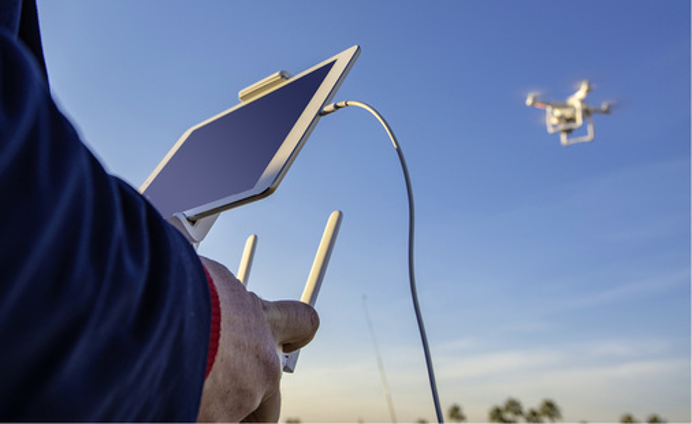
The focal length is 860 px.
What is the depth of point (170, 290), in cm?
29.7
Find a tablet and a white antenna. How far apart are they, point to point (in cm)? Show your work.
Tablet: pixel (244, 144), depth ≈ 64.1 cm
White antenna: pixel (316, 276), depth ≈ 55.4 cm
Gap in the image plane ≈ 10.9 cm
Depth gap = 64.1 - 55.4 = 8.7 cm
Total distance = √(gap in the image plane² + depth gap²) = √(10.9² + 8.7²) = 13.9 cm
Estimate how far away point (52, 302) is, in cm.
27.7
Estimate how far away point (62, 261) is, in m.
0.280
